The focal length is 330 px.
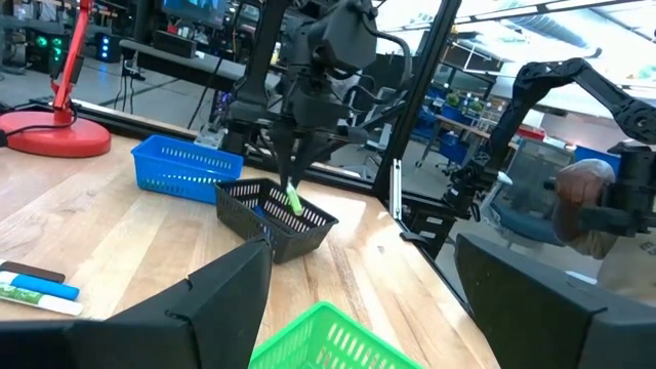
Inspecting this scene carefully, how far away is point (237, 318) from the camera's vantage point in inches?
3.08

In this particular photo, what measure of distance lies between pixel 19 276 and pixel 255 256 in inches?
12.12

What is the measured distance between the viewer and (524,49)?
3.995 meters

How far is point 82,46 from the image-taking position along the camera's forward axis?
57.2 centimetres

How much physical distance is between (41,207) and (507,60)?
4.730m

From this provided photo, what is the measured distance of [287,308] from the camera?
35.7cm

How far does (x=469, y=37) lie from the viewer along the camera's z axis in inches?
159.75

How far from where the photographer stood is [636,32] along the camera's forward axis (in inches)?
141.65

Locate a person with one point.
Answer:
(576,191)

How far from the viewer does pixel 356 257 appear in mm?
510

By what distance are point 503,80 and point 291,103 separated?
436.4 cm

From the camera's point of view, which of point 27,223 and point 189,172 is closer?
point 27,223

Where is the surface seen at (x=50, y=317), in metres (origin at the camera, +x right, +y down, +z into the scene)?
(-0.221, 0.102, 0.259)

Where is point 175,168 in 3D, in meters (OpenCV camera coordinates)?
(-0.227, -0.028, 0.484)

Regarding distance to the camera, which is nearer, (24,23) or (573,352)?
(573,352)

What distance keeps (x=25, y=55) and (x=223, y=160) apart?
5.159 meters

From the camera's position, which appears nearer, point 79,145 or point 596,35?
point 79,145

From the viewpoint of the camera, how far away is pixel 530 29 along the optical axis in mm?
3881
